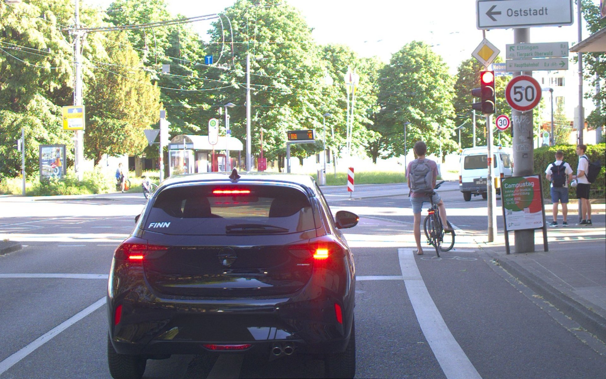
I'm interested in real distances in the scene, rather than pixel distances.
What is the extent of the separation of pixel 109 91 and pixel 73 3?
5.97 m

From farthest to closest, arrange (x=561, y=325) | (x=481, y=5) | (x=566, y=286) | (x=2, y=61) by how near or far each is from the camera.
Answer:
(x=2, y=61), (x=481, y=5), (x=566, y=286), (x=561, y=325)

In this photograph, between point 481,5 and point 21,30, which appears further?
point 21,30

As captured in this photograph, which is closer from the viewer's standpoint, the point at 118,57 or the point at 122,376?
the point at 122,376

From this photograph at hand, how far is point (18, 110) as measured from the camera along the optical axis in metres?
59.2

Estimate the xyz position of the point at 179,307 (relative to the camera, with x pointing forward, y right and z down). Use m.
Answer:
(6.96, -0.78, 0.78)

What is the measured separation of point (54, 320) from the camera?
1051 centimetres

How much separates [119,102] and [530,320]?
5424 centimetres

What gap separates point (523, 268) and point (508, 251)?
162 inches

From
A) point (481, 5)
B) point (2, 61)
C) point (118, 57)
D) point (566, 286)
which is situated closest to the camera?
point (566, 286)

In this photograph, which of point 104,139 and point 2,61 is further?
point 104,139

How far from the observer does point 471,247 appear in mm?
19826

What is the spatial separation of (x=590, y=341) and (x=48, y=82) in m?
53.8

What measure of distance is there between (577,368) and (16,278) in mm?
8306

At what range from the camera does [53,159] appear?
56297 mm

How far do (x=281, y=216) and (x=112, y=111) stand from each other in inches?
2284

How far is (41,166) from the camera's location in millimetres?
62652

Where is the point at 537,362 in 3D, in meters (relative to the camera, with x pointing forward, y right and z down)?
(8.38, 1.83, 1.36)

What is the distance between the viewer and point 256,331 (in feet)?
22.7

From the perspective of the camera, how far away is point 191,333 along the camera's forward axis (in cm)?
673

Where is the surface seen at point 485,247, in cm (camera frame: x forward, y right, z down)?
(1979, 338, 113)

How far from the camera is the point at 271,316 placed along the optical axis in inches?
271

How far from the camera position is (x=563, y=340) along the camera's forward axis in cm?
935
